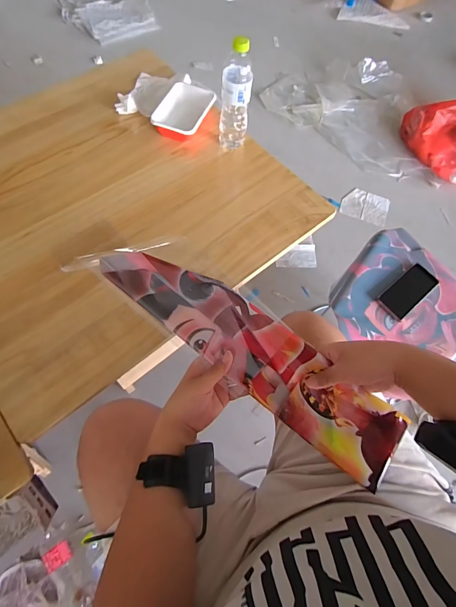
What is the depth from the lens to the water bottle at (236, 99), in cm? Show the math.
Edge pixels: (239, 36), (233, 149)
Actual size across the view ≈ 26.3 cm
Size in the image = √((239 − 233)² + (149 − 36)²) = 113 px
Focal length ≈ 330 px
Depth = focal length × actual size / size in the image = 330 × 26.3 / 113 = 76.8 cm
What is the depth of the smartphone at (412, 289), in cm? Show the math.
Edge pixels: (386, 311), (428, 271)
Actual size across the view ≈ 14.1 cm
Size in the image = √((428 − 386)² + (311 − 271)²) = 58 px
Depth = focal length × actual size / size in the image = 330 × 14.1 / 58 = 80.2 cm
